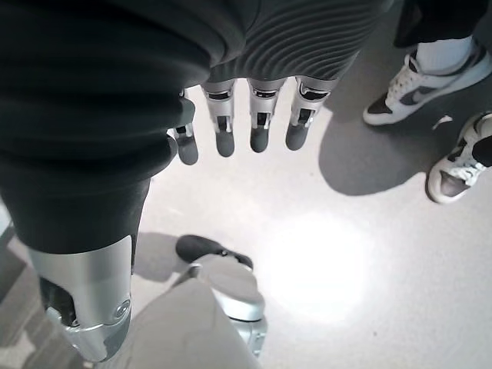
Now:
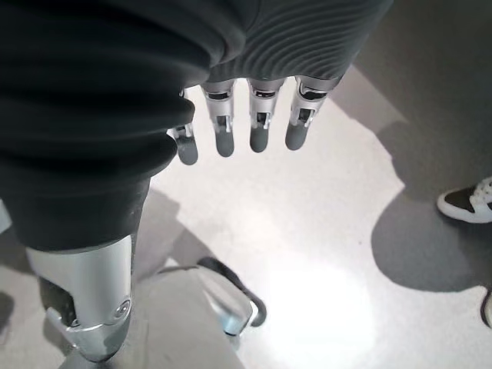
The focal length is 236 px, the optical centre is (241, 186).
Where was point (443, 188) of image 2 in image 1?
[365, 104]
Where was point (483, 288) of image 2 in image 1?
[421, 173]
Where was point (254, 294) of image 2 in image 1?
[237, 252]
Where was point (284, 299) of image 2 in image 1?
[264, 245]
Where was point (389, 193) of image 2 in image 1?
[323, 124]
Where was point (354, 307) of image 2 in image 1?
[324, 229]
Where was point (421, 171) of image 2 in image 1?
[342, 94]
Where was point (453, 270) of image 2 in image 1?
[393, 168]
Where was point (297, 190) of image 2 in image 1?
[244, 148]
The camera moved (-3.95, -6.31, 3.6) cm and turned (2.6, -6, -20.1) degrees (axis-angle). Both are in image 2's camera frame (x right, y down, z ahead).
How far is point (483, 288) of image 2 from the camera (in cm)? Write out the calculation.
Match in image 1: (421, 173)
Lens distortion: small
Corrected for the turn = (421, 173) rotated by (-2.6, 6, 20.1) degrees = (455, 256)
Disparity in y = 256 - 288 = -32 px
Pixels from centre = 256 - 186 = 70 px
Depth = (focal length · move down - pixels from centre · move ahead) / disparity = (236 · (-6.31) - 70 · 3.6) / (-32) = (-1489.16 - 252) / (-32) = -1741.16 / (-32) = 54.4 cm
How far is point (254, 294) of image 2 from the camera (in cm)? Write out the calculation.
Match in image 1: (237, 252)
Lens distortion: small
Corrected for the turn = (237, 252) rotated by (-2.6, 6, 20.1) degrees = (237, 262)
Disparity in y = 262 - 294 = -32 px
Pixels from centre = 262 - 186 = 76 px
Depth = (focal length · move down - pixels from centre · move ahead) / disparity = (236 · (-6.31) - 76 · 3.6) / (-32) = (-1489.16 - 273.6) / (-32) = -1762.76 / (-32) = 55.1 cm
